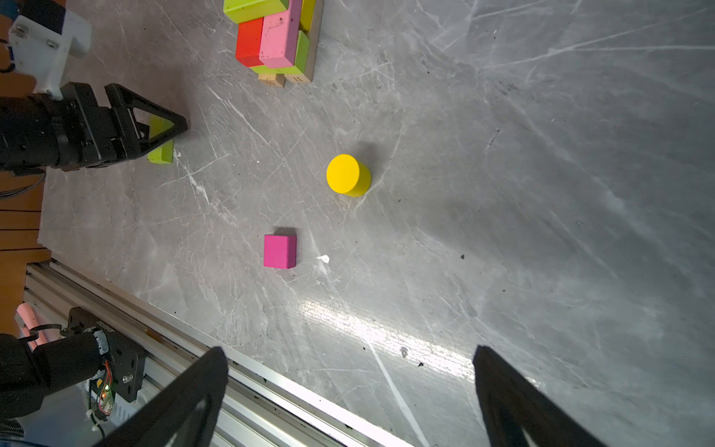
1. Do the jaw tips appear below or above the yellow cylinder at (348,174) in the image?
below
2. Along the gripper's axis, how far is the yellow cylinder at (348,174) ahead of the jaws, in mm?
133 mm
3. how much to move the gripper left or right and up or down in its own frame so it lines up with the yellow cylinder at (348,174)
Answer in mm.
right: 2 mm and up: 25 mm
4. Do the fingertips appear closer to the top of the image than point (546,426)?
yes
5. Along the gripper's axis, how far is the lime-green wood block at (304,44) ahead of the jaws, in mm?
215 mm
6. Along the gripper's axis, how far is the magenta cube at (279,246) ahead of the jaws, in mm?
147 mm
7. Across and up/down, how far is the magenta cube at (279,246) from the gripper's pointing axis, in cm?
left: 6.6 cm and down: 4.7 cm
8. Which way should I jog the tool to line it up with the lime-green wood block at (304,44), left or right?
left
